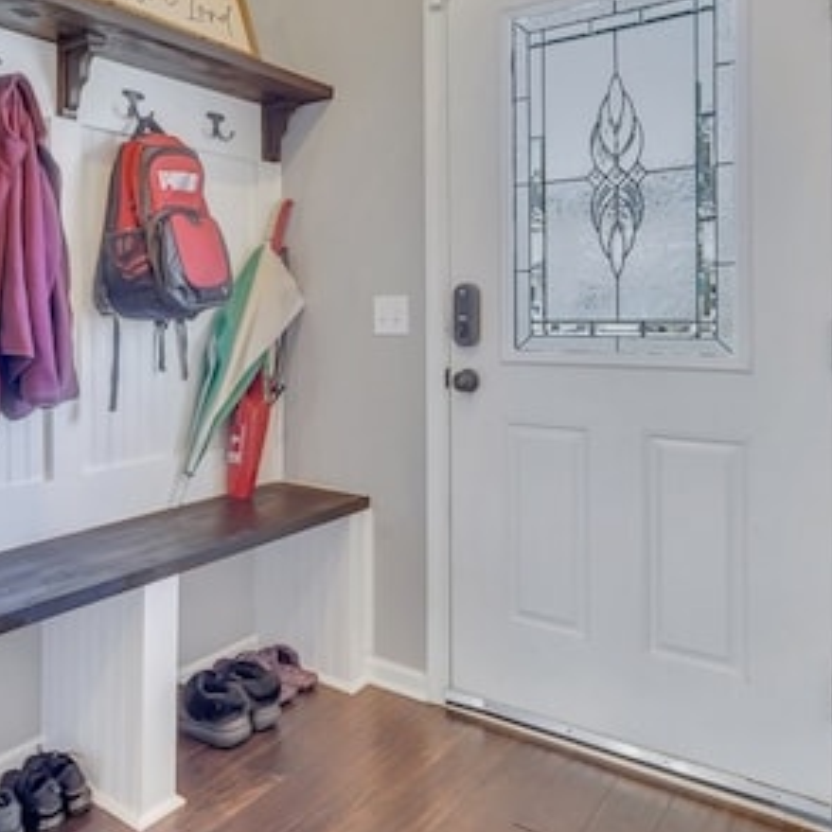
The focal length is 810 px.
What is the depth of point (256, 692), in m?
2.225
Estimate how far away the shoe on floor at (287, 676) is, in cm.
242.4
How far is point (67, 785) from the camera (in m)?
1.825
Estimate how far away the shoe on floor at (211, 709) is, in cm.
212.1
